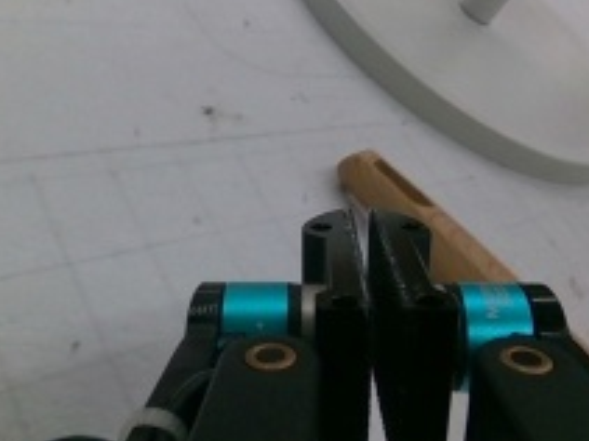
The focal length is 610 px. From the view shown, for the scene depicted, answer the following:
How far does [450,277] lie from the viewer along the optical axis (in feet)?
0.58

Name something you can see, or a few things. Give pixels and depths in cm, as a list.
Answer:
- wooden handle (389,188): 18.7 cm

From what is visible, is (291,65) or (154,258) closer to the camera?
(154,258)

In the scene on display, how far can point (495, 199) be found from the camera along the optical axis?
237mm

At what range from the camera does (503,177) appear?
0.826 ft

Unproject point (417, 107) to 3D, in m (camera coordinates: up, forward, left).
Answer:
(0.046, 0.247, -0.050)

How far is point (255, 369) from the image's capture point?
6.6cm

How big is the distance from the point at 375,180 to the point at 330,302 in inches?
4.50

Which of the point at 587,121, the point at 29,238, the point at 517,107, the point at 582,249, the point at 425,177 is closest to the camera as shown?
the point at 29,238

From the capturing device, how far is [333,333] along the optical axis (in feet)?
0.25

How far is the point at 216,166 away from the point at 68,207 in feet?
0.15

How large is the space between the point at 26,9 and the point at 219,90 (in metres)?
0.06

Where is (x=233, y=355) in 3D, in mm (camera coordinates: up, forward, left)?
(-15, 69, 7)

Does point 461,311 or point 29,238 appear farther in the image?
point 29,238

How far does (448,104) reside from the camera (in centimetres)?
24.4

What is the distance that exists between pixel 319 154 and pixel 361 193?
0.02 metres

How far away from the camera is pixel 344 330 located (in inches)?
3.02

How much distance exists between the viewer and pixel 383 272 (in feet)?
0.29
